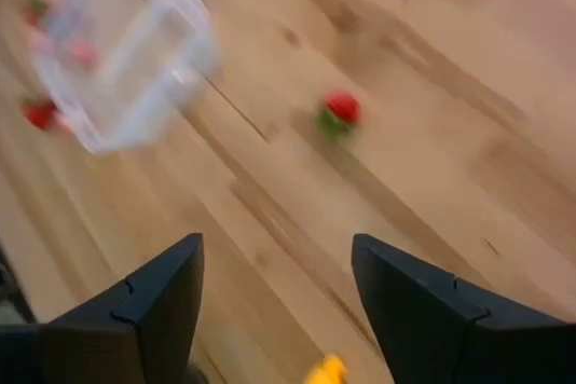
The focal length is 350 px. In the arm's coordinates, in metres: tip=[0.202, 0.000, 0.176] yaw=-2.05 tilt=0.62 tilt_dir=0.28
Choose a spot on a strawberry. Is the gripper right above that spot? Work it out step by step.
Strawberry: pixel (341, 108)
Going straight down, the gripper lands at: (371, 230)
Offset right in the image ≈ -0.019 m
Offset up in the image ≈ 0.096 m
Image right, in the arm's axes = (cos(yaw), sin(yaw)) = (cos(-2.05), sin(-2.05)) = (-0.461, -0.887)
Image up, in the arm's axes = (-sin(yaw), cos(yaw)) = (0.887, -0.461)
Move = offset right · image right + offset up · image up = -0.019 · (-0.461, -0.887) + 0.096 · (0.887, -0.461) = (0.094, -0.027) m
Goal = tip + move = (0.202, 0.000) + (0.094, -0.027) = (0.296, -0.027) m
Length of the move = √(0.094² + (-0.027)²) = 0.098 m
Lined up (within 0.02 m)? 0.098 ≥ 0.02, so no
